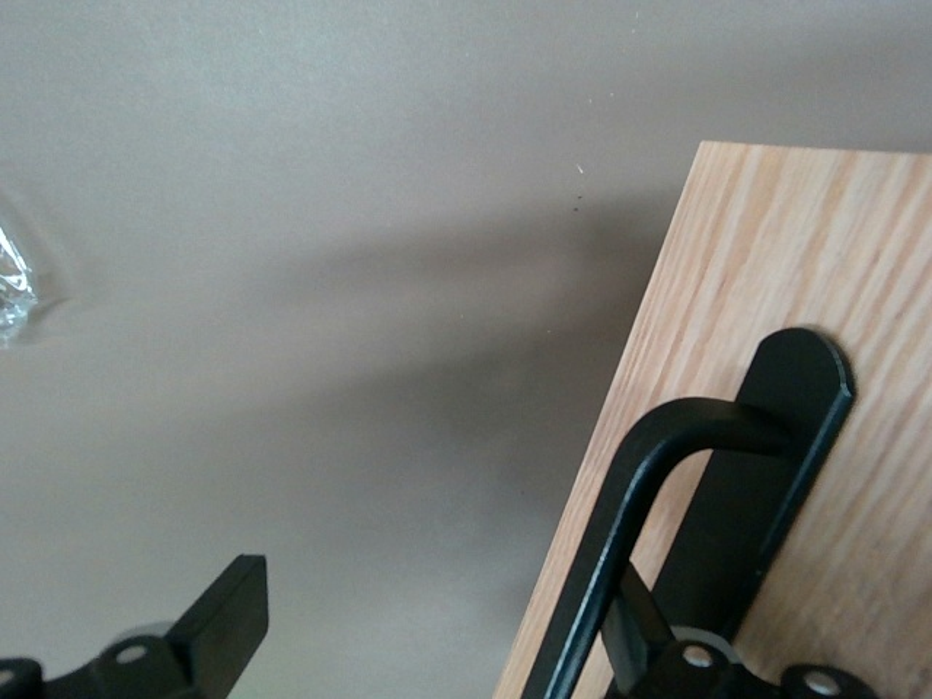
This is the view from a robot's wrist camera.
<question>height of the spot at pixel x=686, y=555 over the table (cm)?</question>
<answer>23.2</answer>
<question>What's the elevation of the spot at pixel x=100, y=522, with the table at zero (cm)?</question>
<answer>0.0</answer>
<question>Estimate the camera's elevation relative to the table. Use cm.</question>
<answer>34.1</answer>
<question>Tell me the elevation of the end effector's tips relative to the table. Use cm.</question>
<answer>20.9</answer>
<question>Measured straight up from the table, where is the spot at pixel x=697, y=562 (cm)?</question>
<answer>23.6</answer>
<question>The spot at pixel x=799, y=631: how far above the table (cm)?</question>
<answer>26.1</answer>
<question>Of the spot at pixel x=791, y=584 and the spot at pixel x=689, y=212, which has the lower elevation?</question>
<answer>spot at pixel x=689, y=212</answer>
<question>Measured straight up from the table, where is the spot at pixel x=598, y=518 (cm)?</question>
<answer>24.1</answer>
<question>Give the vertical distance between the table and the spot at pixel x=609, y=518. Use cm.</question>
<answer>24.4</answer>
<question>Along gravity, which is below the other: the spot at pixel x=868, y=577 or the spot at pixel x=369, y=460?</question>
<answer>spot at pixel x=369, y=460</answer>
